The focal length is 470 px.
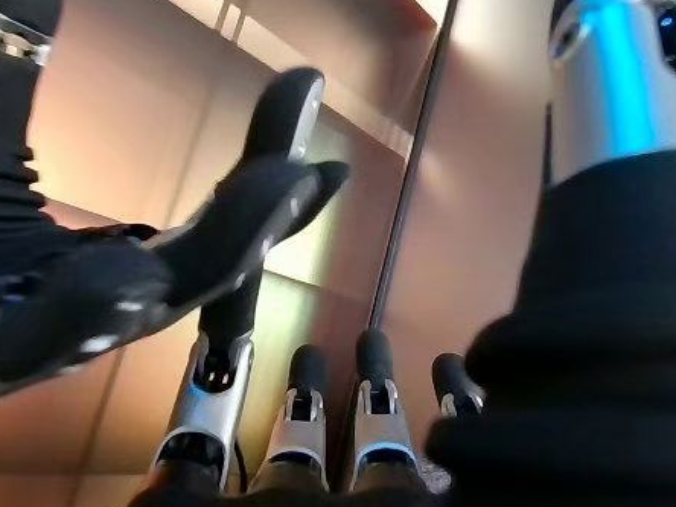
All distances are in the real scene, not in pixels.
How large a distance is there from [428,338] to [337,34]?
2.426 feet

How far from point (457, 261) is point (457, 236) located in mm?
59

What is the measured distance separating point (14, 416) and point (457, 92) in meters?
1.135

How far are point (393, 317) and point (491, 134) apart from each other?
19.47 inches

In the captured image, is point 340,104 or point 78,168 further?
point 340,104

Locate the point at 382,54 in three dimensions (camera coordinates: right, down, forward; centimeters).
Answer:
(11.4, -50.9, 118.4)

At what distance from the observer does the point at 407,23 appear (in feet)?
4.059

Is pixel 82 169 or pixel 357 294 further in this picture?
pixel 357 294

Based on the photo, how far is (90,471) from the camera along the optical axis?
31.08 inches

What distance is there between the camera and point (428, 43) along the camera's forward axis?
4.246 ft

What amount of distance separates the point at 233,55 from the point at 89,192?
38.9 cm

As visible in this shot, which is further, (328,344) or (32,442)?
(328,344)

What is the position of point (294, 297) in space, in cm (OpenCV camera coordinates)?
(-9.6, 9.8, 103.5)

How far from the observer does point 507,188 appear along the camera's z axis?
1.049 metres

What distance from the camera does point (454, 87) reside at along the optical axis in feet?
3.921

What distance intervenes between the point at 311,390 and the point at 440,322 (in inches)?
37.69

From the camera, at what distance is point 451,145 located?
1.159 m

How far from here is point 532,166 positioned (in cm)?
102.9

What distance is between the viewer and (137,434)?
0.837 m

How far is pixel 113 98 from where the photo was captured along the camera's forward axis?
79.4 cm

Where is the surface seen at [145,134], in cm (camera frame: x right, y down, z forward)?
(-34.1, -21.1, 82.9)
